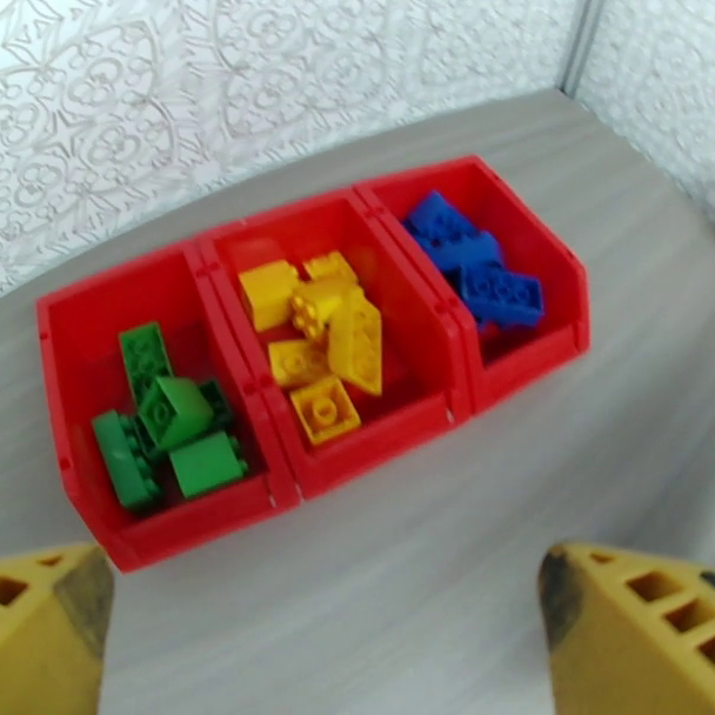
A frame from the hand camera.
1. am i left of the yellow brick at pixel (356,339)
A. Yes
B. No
A
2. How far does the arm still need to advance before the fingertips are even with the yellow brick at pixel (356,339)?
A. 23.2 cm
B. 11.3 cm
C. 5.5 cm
A
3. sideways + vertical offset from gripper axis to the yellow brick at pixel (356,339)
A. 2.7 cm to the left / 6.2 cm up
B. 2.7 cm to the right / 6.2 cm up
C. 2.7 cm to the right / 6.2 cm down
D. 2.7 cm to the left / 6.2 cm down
C
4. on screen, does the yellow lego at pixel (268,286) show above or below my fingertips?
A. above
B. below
A
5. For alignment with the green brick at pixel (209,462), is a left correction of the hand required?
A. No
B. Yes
B
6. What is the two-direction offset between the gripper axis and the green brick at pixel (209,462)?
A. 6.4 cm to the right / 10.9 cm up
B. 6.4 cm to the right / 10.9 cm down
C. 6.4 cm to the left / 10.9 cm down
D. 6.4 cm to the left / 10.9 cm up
C
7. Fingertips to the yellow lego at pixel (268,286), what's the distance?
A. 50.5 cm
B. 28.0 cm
B
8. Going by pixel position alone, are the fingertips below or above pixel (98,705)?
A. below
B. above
B
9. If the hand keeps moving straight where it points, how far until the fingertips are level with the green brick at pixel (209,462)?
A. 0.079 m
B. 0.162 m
B
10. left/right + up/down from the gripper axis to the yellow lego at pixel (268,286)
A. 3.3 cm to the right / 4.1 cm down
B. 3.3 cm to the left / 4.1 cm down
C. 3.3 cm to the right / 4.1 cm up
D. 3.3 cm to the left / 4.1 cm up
B
